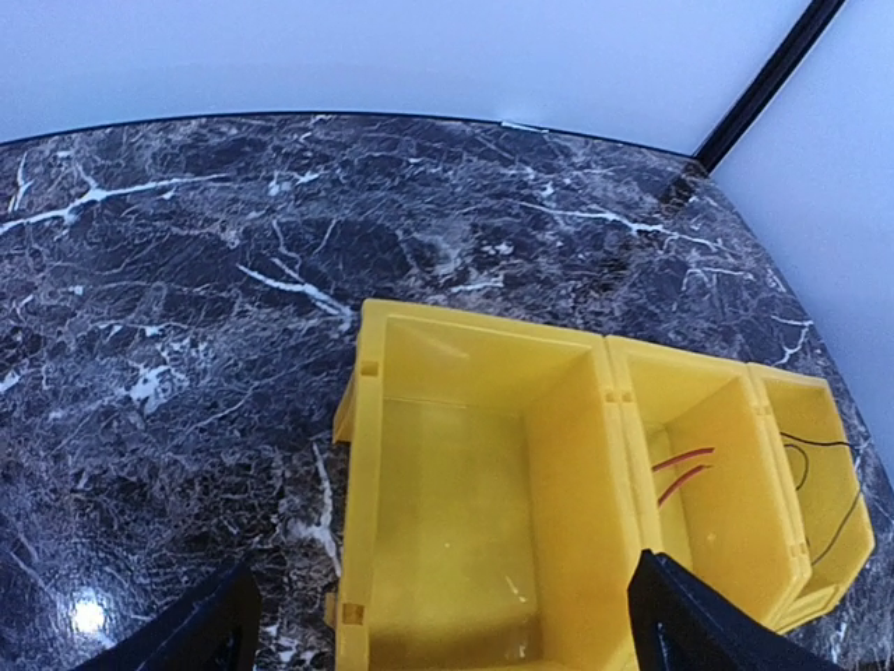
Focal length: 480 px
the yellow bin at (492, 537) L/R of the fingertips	right
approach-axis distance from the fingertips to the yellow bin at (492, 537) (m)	0.110
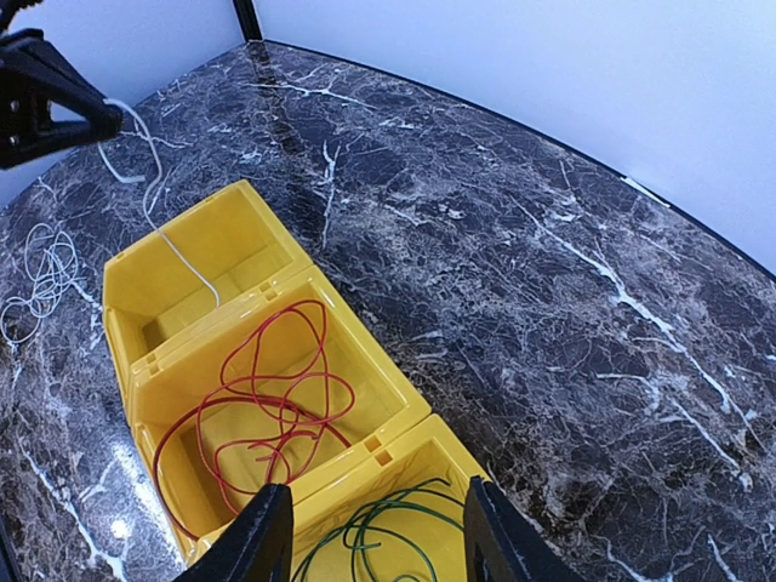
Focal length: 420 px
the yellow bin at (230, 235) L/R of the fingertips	left
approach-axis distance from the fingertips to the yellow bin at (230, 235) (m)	0.266
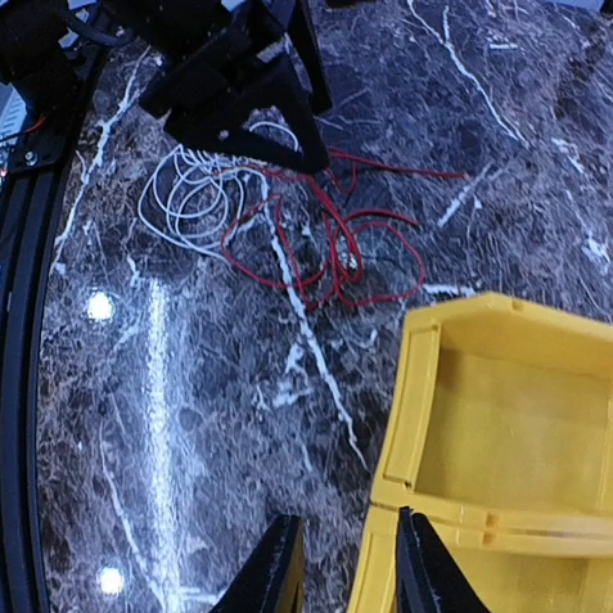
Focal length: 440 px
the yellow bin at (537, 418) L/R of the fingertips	right
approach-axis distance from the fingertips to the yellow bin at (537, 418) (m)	0.159
